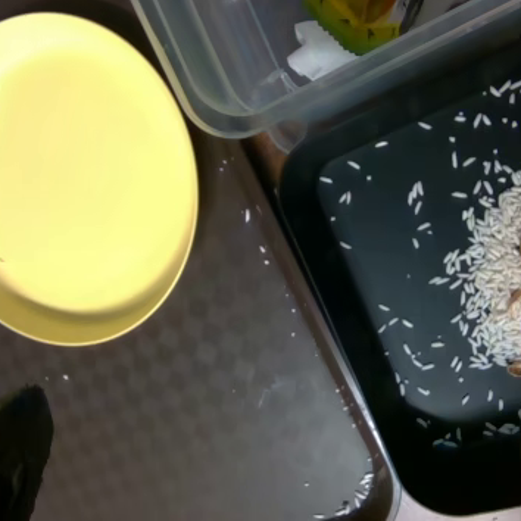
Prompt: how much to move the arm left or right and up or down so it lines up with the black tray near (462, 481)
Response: Right 95 mm, down 139 mm.

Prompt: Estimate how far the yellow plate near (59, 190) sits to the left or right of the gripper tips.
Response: Left 134 mm.

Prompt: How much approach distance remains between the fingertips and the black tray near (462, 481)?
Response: 104 mm.

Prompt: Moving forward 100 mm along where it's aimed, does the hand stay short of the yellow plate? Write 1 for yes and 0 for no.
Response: 1

